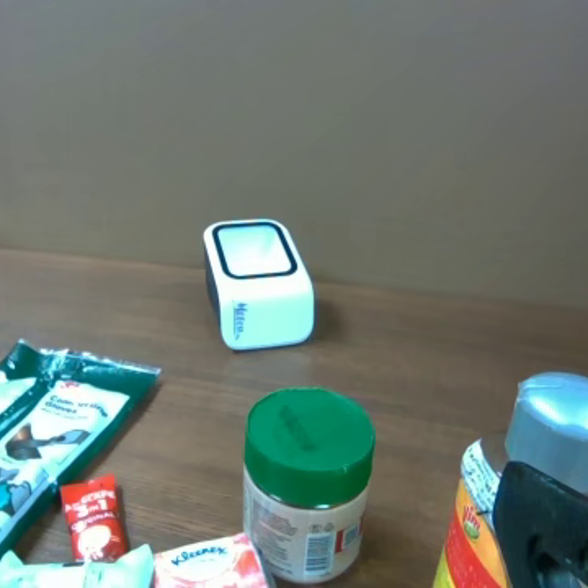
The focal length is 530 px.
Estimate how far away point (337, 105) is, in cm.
54.9
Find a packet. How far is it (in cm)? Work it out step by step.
Location: (90, 512)
Edge pixels: (68, 526), (118, 516)
Apparent span = sqrt((118 - 68)^2 + (526 - 516)^2) = 51 px
Actual span ≈ 2.8 cm
Distance from the camera = focal length * actual span / apparent span = 530 * 2.8 / 51 = 29.1 cm
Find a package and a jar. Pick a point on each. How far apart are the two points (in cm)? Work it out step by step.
Package: at (209, 564), depth ≈ 25.8 cm
Jar: at (307, 433), depth ≈ 26.6 cm
Gap across the image ≈ 7.9 cm
Depth gap = 26.6 - 25.8 = 0.8 cm
Total distance = sqrt(gap across the image^2 + depth gap^2) = sqrt(7.9^2 + 0.8^2) = 7.9 cm
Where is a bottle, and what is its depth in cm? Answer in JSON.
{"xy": [574, 423], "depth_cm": 17.1}
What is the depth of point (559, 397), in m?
0.179
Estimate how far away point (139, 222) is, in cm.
66.8
